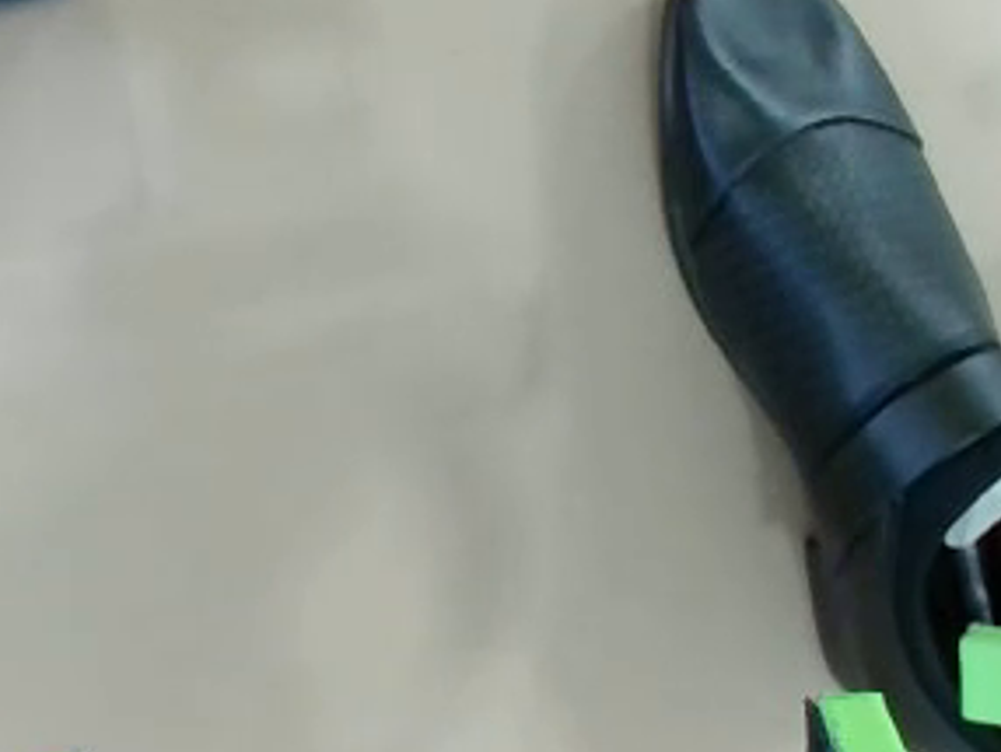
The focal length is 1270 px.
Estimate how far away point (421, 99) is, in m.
0.371
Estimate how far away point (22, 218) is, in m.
0.353
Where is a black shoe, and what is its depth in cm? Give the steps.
Position in the image: (820, 250)
Opposite edges: (756, 401), (989, 313)
Apparent size = √((989 - 756)² + (401 - 313)²) = 249 px
True size ≈ 7.4 cm
Depth = focal length · true size / apparent size = 1270 · 7.4 / 249 = 37.7 cm
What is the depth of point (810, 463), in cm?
35.9
